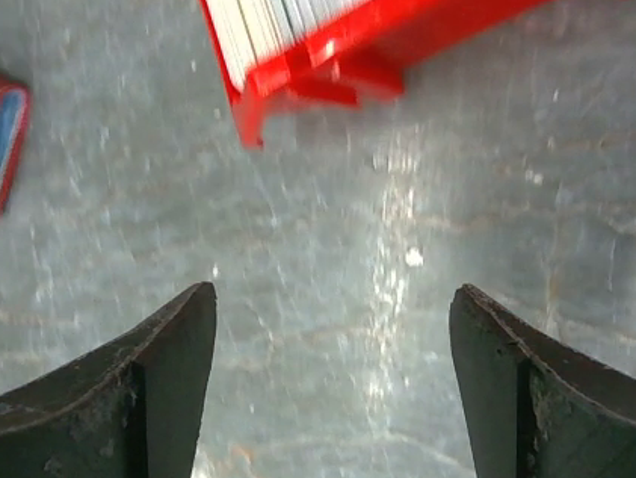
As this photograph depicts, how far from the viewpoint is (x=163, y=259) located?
0.975 feet

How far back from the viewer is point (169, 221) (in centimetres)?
29.3

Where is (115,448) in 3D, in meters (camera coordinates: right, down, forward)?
(-0.028, 0.029, 0.084)

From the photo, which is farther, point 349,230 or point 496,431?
point 349,230

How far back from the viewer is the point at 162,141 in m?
0.290

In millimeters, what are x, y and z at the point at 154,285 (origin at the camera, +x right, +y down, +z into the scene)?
(-82, 23, 302)

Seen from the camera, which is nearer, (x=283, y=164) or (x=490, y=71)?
(x=490, y=71)

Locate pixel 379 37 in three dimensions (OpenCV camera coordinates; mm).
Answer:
(17, -55, 161)

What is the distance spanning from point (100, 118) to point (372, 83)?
173mm

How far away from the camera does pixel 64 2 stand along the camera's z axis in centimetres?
31.1

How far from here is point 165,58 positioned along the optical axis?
284 mm

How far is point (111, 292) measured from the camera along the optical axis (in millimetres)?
317

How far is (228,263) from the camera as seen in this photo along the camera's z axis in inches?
10.99

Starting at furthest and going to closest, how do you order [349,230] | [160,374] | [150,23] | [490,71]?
[150,23], [349,230], [490,71], [160,374]

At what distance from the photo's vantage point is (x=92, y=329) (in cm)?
32.6

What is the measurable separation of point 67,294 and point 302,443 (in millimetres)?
158

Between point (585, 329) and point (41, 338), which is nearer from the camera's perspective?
point (585, 329)

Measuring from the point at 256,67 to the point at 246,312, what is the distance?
0.135 meters

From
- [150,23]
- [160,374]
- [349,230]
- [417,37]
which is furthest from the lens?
[150,23]

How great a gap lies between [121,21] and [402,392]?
0.729 ft

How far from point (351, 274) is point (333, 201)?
3.2 cm

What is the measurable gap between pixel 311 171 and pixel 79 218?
0.144m

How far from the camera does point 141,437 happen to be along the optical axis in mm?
95
